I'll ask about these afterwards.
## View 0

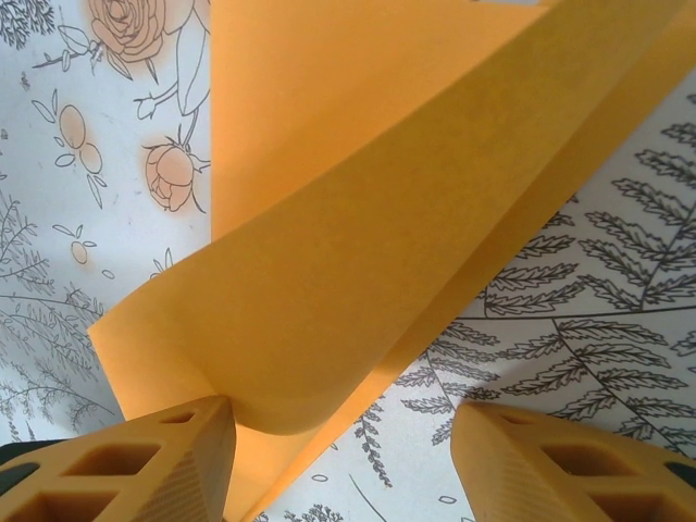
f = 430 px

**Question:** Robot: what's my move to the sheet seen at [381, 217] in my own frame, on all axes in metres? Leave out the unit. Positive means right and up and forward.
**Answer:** +0.005, +0.045, +0.002

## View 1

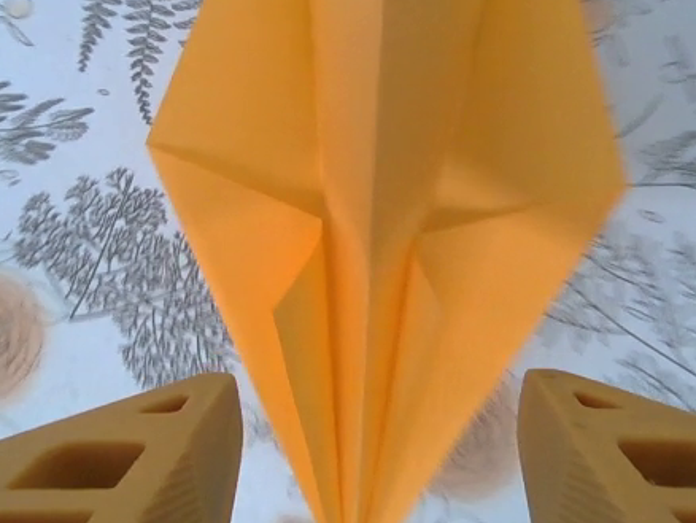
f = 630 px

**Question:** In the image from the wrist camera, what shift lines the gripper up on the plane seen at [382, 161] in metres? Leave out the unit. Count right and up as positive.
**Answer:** +0.001, +0.005

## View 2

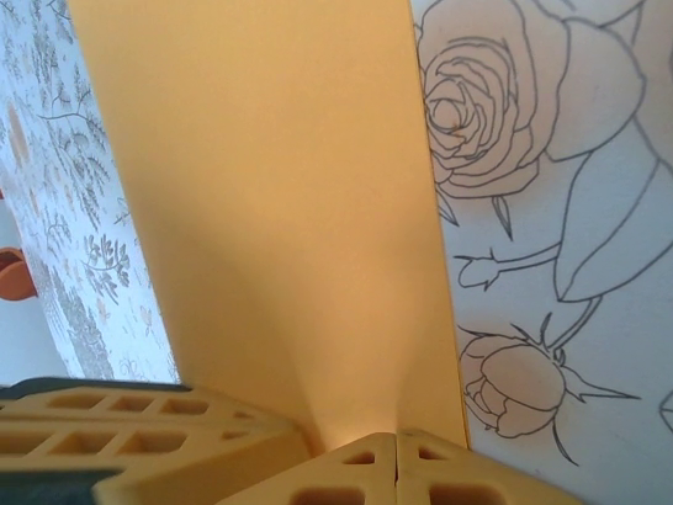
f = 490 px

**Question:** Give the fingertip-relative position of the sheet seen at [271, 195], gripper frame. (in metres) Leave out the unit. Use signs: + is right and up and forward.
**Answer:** -0.025, +0.044, +0.025

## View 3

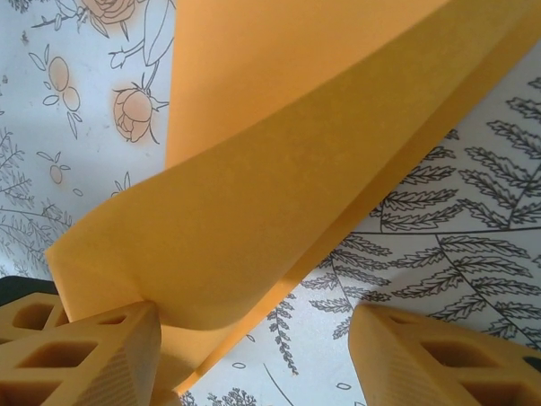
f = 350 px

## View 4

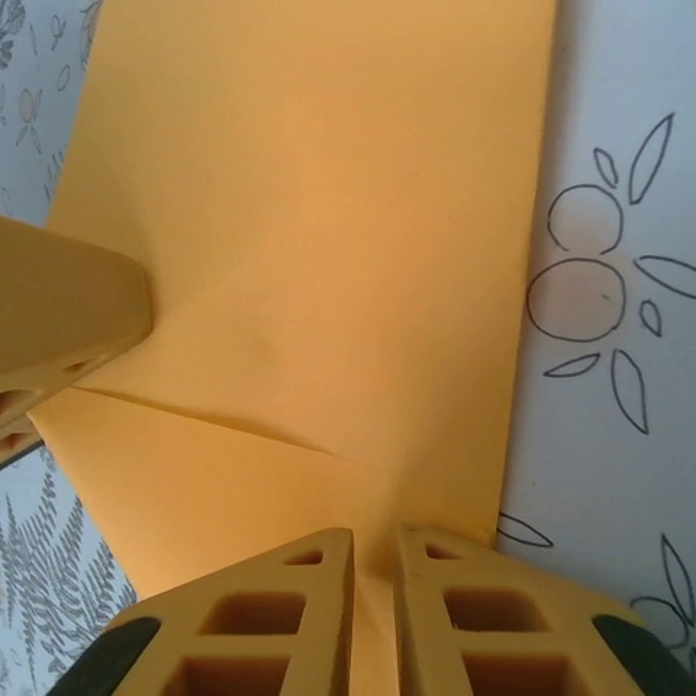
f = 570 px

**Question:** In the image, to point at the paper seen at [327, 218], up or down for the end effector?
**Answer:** up

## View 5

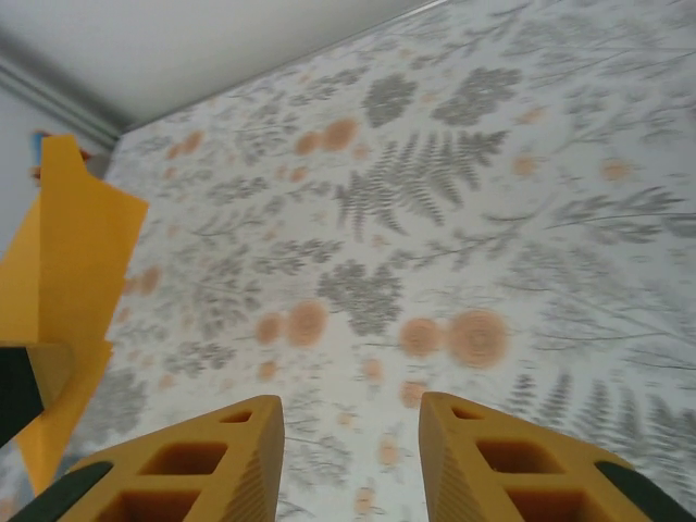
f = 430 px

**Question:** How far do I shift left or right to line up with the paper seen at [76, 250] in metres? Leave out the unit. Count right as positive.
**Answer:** -0.170

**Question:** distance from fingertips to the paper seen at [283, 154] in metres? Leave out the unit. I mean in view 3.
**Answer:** 0.045

